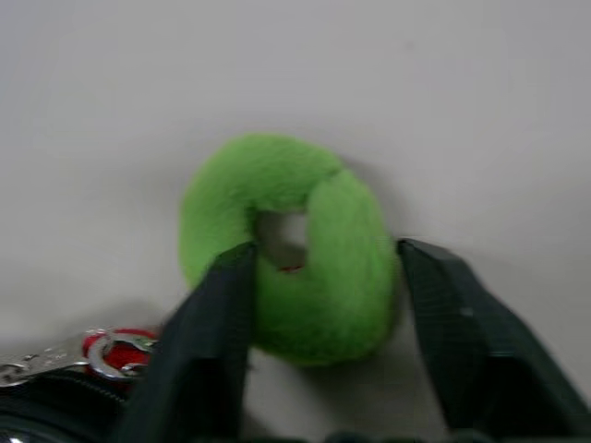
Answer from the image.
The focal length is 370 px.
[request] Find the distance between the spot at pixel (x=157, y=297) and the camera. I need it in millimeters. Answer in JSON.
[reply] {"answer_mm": 110}
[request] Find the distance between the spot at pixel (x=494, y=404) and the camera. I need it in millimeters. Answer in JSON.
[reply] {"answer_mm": 66}
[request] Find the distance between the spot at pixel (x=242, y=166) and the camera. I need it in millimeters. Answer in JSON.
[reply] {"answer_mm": 94}
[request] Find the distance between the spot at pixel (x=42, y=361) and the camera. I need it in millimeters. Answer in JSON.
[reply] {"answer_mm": 94}
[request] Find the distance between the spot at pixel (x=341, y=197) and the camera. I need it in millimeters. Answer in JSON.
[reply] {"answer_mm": 89}
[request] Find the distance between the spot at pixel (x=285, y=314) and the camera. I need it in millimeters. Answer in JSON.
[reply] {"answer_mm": 86}
